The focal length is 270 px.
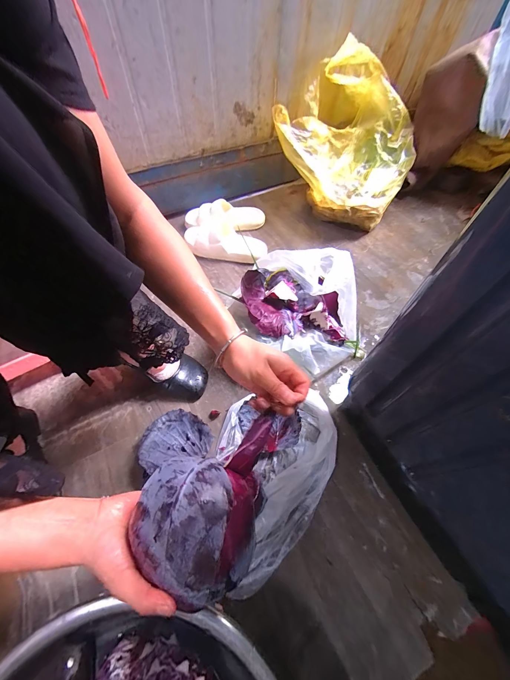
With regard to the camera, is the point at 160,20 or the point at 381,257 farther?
the point at 381,257

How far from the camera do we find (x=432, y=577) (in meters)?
0.39

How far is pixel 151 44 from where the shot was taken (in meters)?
0.54

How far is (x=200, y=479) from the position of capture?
0.26m

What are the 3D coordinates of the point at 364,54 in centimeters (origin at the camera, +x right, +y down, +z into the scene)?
(27.4, -71.5, 67.0)

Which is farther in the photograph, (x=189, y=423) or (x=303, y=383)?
(x=189, y=423)

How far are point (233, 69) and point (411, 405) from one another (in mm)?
810

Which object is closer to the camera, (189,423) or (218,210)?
(189,423)

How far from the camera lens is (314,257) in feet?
1.81

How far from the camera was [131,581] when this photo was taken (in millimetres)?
240

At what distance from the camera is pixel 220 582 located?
0.23 meters

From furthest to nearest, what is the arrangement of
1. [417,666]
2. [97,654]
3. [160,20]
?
[160,20] → [417,666] → [97,654]

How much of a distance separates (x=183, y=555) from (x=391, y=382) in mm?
278

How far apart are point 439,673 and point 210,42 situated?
46.72 inches

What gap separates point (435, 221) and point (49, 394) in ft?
3.91

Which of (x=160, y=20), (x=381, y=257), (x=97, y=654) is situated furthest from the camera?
(x=381, y=257)

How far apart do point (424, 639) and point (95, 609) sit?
0.42 meters

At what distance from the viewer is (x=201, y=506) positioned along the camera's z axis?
9.45 inches

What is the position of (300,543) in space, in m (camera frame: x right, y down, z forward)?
(0.071, 0.320, 0.419)

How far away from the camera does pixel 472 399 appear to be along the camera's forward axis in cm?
23.0

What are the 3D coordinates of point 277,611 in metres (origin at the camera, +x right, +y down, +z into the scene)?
(0.031, 0.386, 0.380)

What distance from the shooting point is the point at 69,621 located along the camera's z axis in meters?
0.29

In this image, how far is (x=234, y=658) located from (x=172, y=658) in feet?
0.24
